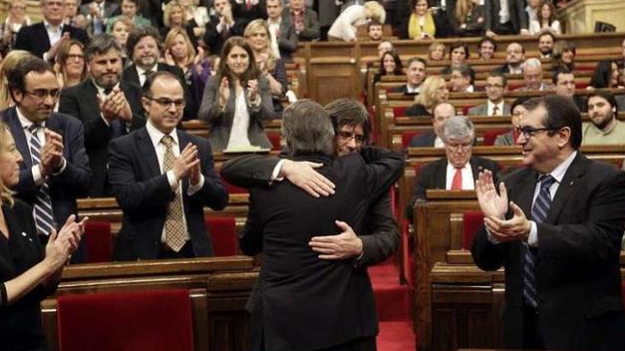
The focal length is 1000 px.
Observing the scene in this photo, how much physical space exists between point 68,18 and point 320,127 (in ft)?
16.3

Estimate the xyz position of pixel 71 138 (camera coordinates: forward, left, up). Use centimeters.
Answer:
(363, 87, 13)

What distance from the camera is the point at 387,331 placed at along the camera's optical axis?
4.51 metres

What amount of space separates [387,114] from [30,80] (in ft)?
12.7

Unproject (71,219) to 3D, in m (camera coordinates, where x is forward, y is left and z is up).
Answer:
(2.56, 0.61, -0.11)

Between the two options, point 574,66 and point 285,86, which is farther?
point 574,66

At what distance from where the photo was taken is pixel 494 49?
10133 millimetres

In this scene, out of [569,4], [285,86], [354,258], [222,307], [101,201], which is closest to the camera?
[354,258]

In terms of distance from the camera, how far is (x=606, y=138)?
5.86 metres

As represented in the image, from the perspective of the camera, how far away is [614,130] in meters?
5.87

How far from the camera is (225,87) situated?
5.33m

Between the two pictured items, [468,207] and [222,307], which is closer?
[222,307]

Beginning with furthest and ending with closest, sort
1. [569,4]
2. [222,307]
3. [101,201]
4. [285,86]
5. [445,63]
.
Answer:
[569,4], [445,63], [285,86], [101,201], [222,307]

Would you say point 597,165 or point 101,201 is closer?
point 597,165

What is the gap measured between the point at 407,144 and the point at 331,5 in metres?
5.41

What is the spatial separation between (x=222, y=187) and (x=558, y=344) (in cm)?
137

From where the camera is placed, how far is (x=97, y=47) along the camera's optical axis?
14.6 feet

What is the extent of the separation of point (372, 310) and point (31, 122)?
1561 mm

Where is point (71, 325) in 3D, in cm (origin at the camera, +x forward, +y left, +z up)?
(290, 69, -43)

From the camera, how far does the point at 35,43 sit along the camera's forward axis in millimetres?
6562

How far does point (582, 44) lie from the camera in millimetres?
10718

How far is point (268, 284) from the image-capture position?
261cm

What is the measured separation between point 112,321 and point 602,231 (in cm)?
140
